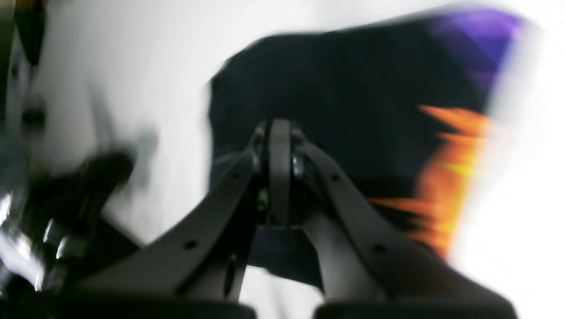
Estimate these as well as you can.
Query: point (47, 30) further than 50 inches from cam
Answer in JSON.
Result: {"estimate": false}
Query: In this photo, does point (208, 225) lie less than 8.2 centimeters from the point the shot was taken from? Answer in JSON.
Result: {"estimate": true}
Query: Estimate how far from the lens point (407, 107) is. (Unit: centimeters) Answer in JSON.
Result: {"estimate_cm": 19}
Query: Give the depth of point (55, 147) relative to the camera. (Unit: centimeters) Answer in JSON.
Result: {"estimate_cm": 55}
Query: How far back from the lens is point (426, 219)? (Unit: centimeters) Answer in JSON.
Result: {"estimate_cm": 19}
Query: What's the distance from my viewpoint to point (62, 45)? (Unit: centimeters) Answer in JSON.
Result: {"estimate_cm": 50}
